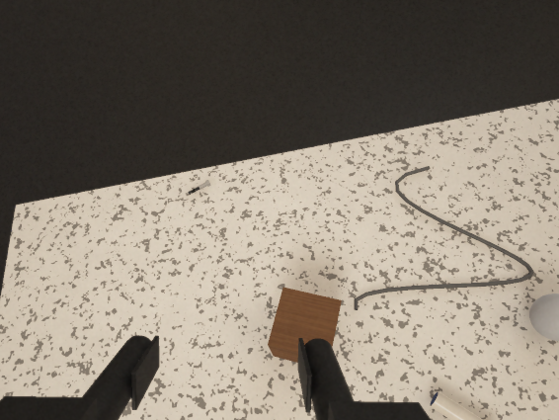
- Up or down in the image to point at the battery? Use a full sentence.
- Judging by the wrist camera, the tool tip reaches alignment with the battery by moving down.
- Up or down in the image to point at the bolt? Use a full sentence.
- Judging by the wrist camera, the tool tip reaches alignment with the bolt by moving up.
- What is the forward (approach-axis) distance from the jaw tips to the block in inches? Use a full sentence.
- The block lies ahead of the gripper tips, along the gripper axis, by 7.3 inches.
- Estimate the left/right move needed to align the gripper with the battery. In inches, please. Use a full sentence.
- Lining my fingers up with the battery takes a sideways move of 6.9 inches to the right.
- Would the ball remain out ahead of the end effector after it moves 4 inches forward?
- Yep
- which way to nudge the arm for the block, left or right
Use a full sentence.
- To center on the block, the arm must translate right.
